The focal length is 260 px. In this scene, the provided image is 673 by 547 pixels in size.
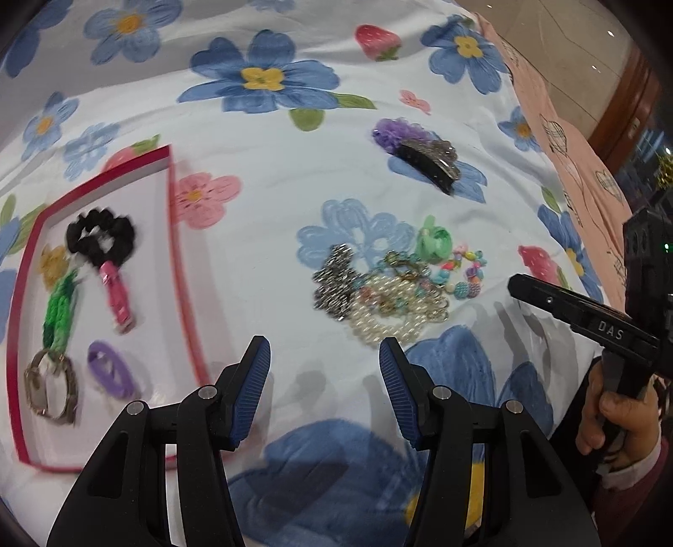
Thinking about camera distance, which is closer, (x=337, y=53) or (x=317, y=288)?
(x=317, y=288)

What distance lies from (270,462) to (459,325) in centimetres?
15.2

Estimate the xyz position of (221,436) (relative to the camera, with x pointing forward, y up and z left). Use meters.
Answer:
(0.061, -0.046, 0.030)

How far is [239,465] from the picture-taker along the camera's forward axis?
0.10 metres

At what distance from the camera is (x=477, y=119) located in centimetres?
45.1

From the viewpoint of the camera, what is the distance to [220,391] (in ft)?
0.25

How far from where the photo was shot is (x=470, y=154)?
0.37 metres

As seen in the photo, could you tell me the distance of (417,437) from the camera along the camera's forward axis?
0.06 m

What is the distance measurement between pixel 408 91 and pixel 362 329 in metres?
0.55

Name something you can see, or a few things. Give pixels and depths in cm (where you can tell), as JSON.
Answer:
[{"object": "metal watch", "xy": [51, 387]}, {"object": "green braided band", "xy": [59, 314]}, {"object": "flower-and-strawberry printed bedsheet", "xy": [269, 177], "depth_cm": 24.4}, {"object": "black scrunchie", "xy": [101, 238]}, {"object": "shallow red-rimmed white tray", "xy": [166, 200]}, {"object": "pink clip", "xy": [116, 295], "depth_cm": 15.0}]

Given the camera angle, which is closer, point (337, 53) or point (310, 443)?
point (310, 443)

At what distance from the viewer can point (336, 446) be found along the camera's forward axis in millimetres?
110

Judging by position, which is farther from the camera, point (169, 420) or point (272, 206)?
point (272, 206)

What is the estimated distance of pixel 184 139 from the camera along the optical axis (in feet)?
0.84

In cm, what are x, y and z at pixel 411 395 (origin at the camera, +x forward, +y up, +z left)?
(7.7, -3.9, -2.9)

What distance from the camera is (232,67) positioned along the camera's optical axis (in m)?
0.33

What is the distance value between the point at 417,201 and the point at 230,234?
7.63 inches

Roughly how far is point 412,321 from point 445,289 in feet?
0.17
